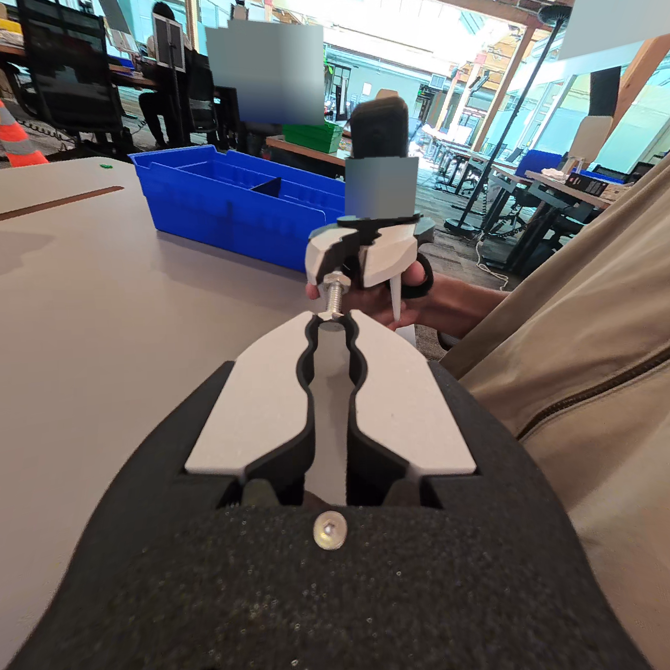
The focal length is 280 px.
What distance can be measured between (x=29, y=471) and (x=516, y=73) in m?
7.562

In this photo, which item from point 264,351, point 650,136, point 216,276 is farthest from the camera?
point 650,136

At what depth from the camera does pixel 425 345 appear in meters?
1.612

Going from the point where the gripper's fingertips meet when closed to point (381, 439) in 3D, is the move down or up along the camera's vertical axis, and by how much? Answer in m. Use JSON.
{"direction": "down", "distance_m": 0.035}

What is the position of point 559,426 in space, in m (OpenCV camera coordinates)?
(0.171, 0.069, 0.214)

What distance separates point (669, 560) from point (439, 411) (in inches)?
6.27

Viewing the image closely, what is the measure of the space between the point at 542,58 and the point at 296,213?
3991mm

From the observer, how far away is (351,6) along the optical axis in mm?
4896

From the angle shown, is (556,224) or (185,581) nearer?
(185,581)

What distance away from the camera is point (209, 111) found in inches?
124.57

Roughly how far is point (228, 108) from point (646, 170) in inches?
163.76

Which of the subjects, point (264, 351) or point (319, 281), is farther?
point (319, 281)

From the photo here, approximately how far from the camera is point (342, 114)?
3230mm

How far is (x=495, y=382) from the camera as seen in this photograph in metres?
0.283

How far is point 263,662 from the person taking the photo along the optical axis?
36 mm

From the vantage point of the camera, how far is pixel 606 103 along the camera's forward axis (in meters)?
1.669

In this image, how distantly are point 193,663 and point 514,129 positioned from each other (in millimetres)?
6791

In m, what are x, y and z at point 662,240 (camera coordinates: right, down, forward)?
(0.236, -0.068, 0.202)

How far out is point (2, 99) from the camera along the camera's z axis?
315.5cm

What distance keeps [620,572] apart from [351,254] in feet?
0.770

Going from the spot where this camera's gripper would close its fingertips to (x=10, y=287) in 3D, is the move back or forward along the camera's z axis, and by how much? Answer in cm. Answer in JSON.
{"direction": "forward", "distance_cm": 14.6}

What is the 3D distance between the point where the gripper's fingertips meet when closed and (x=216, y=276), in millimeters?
298

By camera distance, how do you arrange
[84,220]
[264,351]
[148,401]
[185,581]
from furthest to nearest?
1. [84,220]
2. [148,401]
3. [264,351]
4. [185,581]

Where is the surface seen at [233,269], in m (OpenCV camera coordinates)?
(-0.147, -0.095, 0.408)

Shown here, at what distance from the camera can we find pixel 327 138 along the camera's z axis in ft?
4.946

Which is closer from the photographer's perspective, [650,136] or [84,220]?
[84,220]

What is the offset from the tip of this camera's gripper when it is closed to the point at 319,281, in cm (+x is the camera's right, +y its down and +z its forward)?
(-0.7, -2.1, 1.6)
